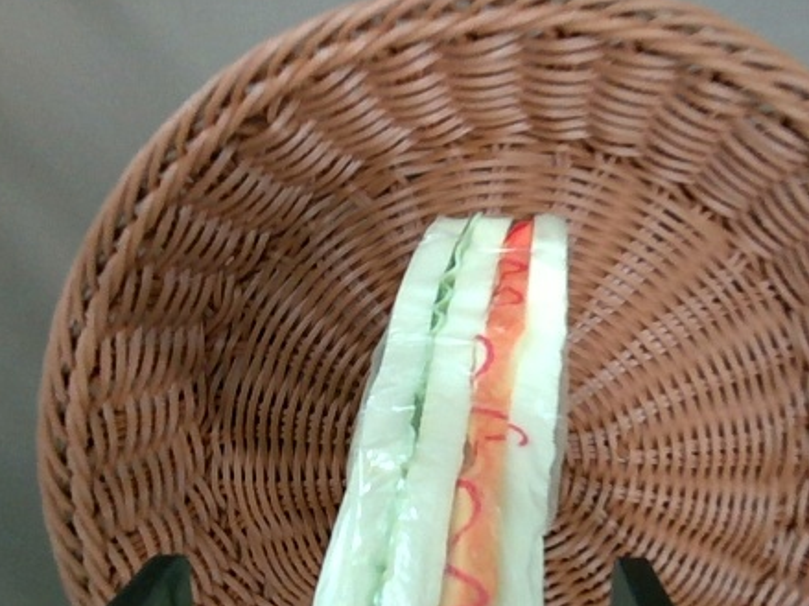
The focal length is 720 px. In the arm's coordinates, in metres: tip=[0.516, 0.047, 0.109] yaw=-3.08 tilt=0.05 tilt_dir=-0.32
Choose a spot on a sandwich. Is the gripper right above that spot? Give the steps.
Sandwich: at (450, 477)
Spot straight below the gripper: (407, 568)
Gap right in the picture ≈ 0.009 m
Gap up in the picture ≈ 0.018 m
Picture right, in the arm's axes = (cos(yaw), sin(yaw)) = (cos(-3.08), sin(-3.08)) = (-0.998, -0.062)
Picture up, in the arm's axes = (-sin(yaw), cos(yaw)) = (0.062, -0.998)
Move = gap right × picture right + gap up × picture up = 0.009 × (-0.998, -0.062) + 0.018 × (0.062, -0.998) = (-0.008, -0.019) m
Target = tip + move = (0.516, 0.047) + (-0.008, -0.019) = (0.508, 0.028) m
Length of the move = √((-0.008)² + (-0.019)²) = 0.021 m
Lined up (within 0.02 m)? 0.021 ≥ 0.02, so no
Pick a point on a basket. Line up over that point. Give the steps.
Basket: at (196, 273)
Spot straight below the gripper: (407, 568)
Gap right in the picture ≈ -0.080 m
Gap up in the picture ≈ 0.063 m
Picture right, in the arm's axes = (cos(yaw), sin(yaw)) = (cos(-3.08), sin(-3.08)) = (-0.998, -0.062)
Picture up, in the arm's axes = (-sin(yaw), cos(yaw)) = (0.062, -0.998)
Move = gap right × picture right + gap up × picture up = -0.080 × (-0.998, -0.062) + 0.063 × (0.062, -0.998) = (0.084, -0.058) m
Target = tip + move = (0.516, 0.047) + (0.084, -0.058) = (0.600, -0.011) m
Length of the move = √(0.084² + (-0.058)²) = 0.102 m
Lined up before moving (within 0.02 m)? 0.102 ≥ 0.02, so no
